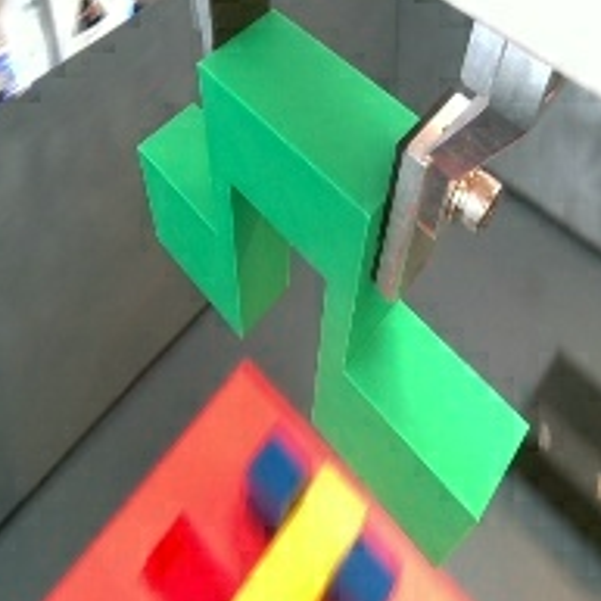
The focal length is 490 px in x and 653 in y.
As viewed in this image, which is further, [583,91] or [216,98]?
[583,91]

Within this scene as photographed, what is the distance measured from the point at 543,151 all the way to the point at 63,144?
49.6 cm

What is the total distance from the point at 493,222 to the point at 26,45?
53.6cm

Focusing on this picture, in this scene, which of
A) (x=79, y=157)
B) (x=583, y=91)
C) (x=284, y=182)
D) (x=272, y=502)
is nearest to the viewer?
(x=284, y=182)

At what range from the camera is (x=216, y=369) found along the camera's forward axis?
0.46m

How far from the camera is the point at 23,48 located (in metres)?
0.51

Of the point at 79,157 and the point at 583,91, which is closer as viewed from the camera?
the point at 79,157

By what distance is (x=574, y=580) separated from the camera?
1.278 feet

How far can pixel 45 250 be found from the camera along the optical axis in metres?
0.39

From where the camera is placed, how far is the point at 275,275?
0.22 m

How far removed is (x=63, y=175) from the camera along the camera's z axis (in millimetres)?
397

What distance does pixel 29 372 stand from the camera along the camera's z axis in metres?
0.39

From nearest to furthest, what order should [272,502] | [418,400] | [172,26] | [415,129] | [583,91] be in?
[415,129] → [418,400] → [272,502] → [172,26] → [583,91]

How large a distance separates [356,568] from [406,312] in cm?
15.2

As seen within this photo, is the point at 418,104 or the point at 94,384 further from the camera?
the point at 418,104

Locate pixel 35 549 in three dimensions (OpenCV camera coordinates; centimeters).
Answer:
(-21.0, 14.9, 38.1)

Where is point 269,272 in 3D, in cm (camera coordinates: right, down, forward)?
(-1.4, -0.9, 21.5)

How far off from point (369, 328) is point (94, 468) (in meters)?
0.33

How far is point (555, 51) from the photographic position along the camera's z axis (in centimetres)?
6.6

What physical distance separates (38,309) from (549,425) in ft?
1.46

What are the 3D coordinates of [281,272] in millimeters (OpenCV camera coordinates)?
(-9, -10, 225)

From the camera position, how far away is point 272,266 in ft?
0.70

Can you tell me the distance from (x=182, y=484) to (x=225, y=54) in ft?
0.88
